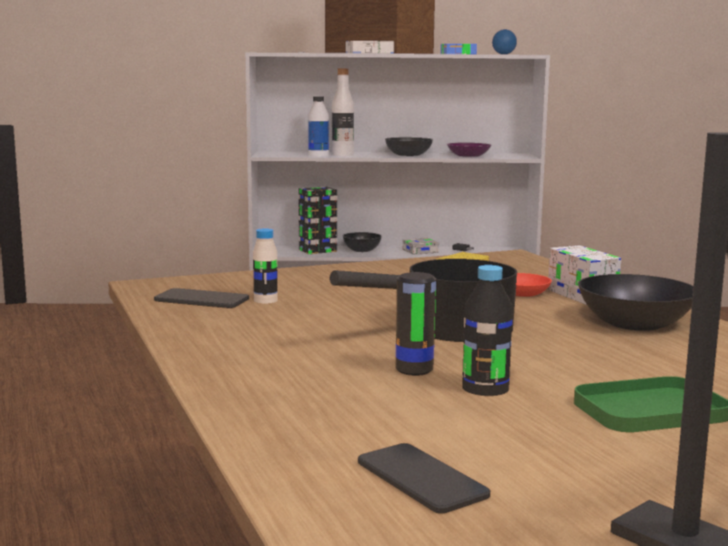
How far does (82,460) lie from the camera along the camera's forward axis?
2.547m

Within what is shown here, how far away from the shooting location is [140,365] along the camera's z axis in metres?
3.336

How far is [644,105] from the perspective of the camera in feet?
13.123

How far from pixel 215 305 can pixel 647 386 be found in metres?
0.743

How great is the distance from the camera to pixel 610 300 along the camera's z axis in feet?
4.741

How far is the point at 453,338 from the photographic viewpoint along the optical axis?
1416mm

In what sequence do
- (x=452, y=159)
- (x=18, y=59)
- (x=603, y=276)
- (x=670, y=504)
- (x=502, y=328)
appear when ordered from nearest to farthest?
(x=670, y=504) → (x=502, y=328) → (x=603, y=276) → (x=452, y=159) → (x=18, y=59)

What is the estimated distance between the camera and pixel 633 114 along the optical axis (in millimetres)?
4008

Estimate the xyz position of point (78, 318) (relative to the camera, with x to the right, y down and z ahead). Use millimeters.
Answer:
(-1202, 194, 3921)

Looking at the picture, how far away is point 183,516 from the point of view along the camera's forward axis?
223.9 centimetres

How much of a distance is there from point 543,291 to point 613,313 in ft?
0.925

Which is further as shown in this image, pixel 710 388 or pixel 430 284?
pixel 430 284

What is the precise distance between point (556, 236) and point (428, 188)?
5.304 ft

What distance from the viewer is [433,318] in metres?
1.256

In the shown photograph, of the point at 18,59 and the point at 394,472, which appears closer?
the point at 394,472

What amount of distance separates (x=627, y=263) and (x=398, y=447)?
3354 mm

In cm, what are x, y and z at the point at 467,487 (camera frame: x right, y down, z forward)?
(10.2, 21.1, 91.6)

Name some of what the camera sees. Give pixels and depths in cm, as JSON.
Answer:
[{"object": "can", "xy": [415, 323], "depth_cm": 124.3}, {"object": "phone", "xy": [202, 298], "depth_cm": 163.1}]
